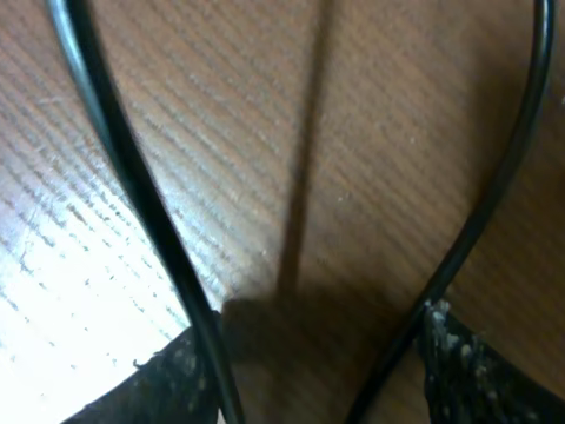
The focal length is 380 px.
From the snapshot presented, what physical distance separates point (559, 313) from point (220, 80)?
10.8cm

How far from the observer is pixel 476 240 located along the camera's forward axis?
9.6cm

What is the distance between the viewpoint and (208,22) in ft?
0.325

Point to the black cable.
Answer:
[119, 141]

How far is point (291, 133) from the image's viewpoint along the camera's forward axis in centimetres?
9.8

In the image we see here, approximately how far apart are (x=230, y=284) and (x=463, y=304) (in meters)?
0.061

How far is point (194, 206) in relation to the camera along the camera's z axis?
10.0 centimetres

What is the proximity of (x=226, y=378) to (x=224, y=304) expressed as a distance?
1.8 centimetres

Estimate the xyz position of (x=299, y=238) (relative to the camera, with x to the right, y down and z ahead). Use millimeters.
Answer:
(5, 7, 99)

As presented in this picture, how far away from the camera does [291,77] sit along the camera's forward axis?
9.8 cm

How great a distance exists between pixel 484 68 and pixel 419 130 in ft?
0.078

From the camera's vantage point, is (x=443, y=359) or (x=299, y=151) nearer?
(x=443, y=359)

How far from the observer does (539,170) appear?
0.095m

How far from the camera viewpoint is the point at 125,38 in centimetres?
10.0

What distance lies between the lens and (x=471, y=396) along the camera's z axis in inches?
2.39

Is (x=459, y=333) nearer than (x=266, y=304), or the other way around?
(x=459, y=333)

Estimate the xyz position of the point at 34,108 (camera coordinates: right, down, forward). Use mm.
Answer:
(-63, -26, 102)
